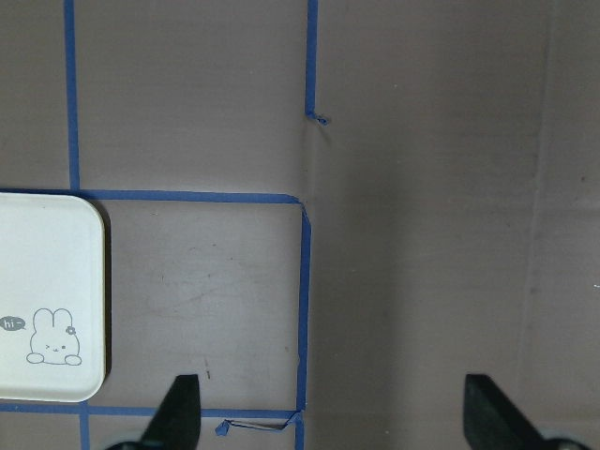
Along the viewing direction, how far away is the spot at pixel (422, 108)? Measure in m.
0.443 m

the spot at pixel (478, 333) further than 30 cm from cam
yes

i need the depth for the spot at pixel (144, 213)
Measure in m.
0.454 m

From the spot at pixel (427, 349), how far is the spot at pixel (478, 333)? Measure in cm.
5.8 cm

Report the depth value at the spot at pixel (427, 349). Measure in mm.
475 mm

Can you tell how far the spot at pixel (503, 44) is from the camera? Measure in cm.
43.6 cm

